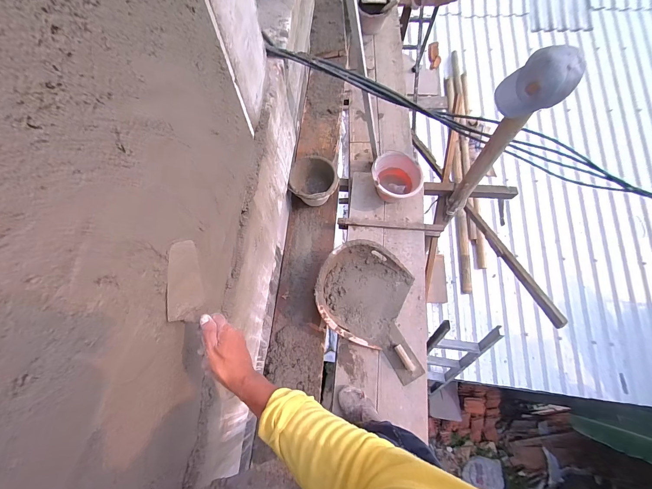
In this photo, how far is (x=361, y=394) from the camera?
1.197 metres

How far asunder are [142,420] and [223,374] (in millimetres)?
135

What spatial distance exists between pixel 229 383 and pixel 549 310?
1.318 m

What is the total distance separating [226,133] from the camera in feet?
2.253

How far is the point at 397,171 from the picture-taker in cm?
149.8

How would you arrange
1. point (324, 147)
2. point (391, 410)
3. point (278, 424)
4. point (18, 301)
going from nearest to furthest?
point (18, 301) → point (278, 424) → point (391, 410) → point (324, 147)

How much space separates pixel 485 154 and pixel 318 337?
1.142 m

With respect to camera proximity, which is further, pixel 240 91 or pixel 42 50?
pixel 240 91

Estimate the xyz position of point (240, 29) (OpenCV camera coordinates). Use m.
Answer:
(-0.224, -0.566, 0.770)

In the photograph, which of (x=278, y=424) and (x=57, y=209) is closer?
(x=57, y=209)

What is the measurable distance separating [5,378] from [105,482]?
0.231m

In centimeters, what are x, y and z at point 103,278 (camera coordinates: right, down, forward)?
(-27.8, 4.2, 36.5)

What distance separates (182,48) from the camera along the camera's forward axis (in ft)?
1.620

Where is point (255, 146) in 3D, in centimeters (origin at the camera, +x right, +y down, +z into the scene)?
(-21.9, -30.4, 90.4)

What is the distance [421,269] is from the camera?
1.432 m

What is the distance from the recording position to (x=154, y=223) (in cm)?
45.3

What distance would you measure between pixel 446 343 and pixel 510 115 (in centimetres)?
202.3

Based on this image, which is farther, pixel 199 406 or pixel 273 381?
pixel 273 381

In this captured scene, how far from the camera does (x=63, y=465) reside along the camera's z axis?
0.318 m

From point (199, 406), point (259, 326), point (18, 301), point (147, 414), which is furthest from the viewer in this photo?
point (259, 326)

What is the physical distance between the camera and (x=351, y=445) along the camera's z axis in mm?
361

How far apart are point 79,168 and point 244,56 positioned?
0.646m

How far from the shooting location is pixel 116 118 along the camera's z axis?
1.199 ft
